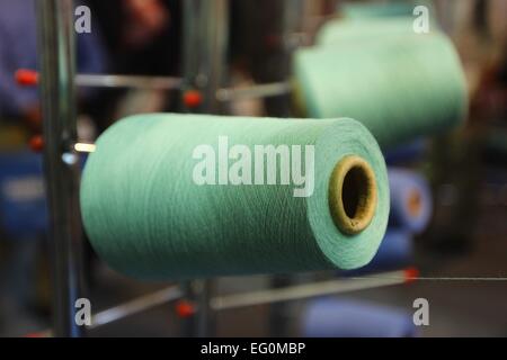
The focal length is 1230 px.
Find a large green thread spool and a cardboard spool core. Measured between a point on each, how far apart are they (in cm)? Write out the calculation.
Large green thread spool: at (230, 215), depth: about 67.2 cm
Cardboard spool core: at (353, 195), depth: about 68.9 cm
Difference across the image: about 6.9 cm
Depth difference = 68.9 - 67.2 = 1.7 cm
Distance = sqrt(difference across the image^2 + depth difference^2) = sqrt(6.9^2 + 1.7^2) = 7.1 cm
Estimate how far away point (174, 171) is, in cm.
68.2
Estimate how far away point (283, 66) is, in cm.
101.3
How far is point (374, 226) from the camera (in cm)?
69.4
